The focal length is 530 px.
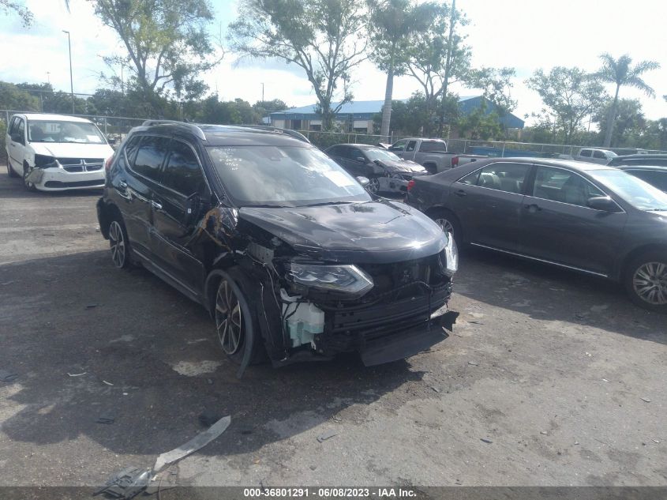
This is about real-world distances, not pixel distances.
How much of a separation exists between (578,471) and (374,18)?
31.7 meters

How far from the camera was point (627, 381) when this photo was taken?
4.44 m

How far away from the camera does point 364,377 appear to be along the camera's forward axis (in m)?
4.29

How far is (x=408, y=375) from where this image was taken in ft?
14.3

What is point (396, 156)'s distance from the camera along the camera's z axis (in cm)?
1658

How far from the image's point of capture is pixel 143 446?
325cm

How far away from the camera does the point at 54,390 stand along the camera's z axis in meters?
3.88

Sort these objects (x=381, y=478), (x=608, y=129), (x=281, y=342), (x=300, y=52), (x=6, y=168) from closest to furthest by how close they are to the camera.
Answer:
1. (x=381, y=478)
2. (x=281, y=342)
3. (x=6, y=168)
4. (x=300, y=52)
5. (x=608, y=129)

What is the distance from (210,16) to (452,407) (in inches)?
1387

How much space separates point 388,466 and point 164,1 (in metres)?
34.8

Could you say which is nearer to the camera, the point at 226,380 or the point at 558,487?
the point at 558,487

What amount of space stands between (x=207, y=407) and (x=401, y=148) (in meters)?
20.1

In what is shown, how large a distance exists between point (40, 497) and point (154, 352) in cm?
184

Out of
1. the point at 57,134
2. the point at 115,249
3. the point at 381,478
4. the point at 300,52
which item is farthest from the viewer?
the point at 300,52

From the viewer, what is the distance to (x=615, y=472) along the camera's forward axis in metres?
3.23

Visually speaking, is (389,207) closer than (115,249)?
Yes

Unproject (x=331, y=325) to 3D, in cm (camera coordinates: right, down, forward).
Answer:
(-1, 53, 377)

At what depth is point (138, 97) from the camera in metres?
32.2

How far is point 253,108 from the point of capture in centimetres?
6141

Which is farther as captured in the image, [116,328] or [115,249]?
[115,249]

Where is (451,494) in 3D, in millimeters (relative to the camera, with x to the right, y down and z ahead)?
(656, 1355, 2959)

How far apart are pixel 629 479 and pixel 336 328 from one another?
2.01 m

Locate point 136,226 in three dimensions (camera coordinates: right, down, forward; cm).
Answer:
(-226, -27, 611)
